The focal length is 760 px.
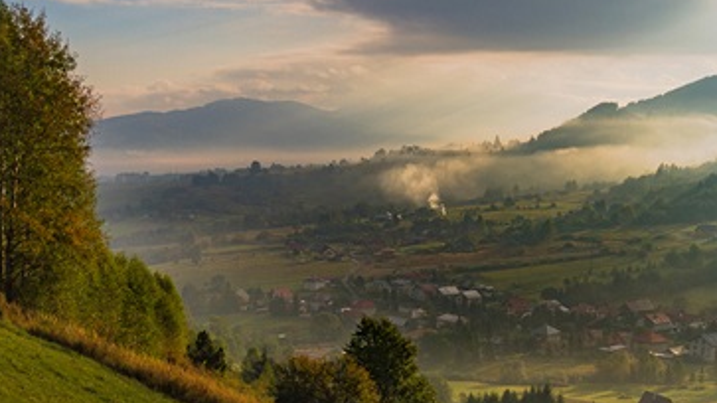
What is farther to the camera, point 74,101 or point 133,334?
point 133,334

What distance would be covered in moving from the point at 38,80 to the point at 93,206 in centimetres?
1036

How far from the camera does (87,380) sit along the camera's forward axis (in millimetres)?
32609

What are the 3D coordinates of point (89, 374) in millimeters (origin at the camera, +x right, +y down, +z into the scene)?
(-12289, 7907, 33714)

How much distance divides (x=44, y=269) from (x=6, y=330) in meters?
11.1

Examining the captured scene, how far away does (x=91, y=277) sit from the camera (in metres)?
59.9

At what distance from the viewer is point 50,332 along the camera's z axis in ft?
125

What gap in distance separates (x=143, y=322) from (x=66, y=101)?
28.9m

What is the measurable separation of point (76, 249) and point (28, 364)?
15.2 meters

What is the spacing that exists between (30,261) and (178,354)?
2588 centimetres

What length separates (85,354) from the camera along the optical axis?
3809cm

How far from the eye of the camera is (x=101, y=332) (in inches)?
1990

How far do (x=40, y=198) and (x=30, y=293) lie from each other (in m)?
6.18

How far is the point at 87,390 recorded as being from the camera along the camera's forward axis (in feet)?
103

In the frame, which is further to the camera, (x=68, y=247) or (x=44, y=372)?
(x=68, y=247)

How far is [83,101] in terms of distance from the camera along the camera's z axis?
4458cm

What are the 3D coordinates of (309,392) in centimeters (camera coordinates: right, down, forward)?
(-333, 1273, 5026)

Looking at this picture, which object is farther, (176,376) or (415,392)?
(415,392)

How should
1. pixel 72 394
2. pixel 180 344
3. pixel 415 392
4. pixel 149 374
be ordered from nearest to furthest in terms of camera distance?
pixel 72 394 → pixel 149 374 → pixel 415 392 → pixel 180 344

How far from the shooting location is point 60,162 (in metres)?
43.4

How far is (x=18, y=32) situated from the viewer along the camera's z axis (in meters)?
43.0

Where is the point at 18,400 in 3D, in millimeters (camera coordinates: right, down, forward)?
(-12245, 7157, 26355)

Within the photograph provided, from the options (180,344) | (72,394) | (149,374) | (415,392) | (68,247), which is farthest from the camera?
(180,344)
